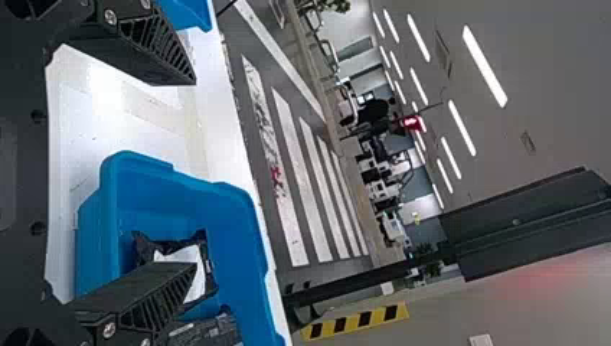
Roughly how far is the surface at 127,224 from the surface at 519,265 in the actual scene in feet? Leave out the unit.
5.5
Judge whether the surface at 301,199 lies more than 30 ft away from the camera.
no
Please determine how far apart the surface at 515,130 and the surface at 301,199 are. [feet] Leave out the unit.
9.9
Who's closer to the camera, the surface at 291,196 or the surface at 52,111?
surface at 52,111
How much deeper does the surface at 515,130 sit in the image than the surface at 519,265 in feet? Leave out the unit.
8.7
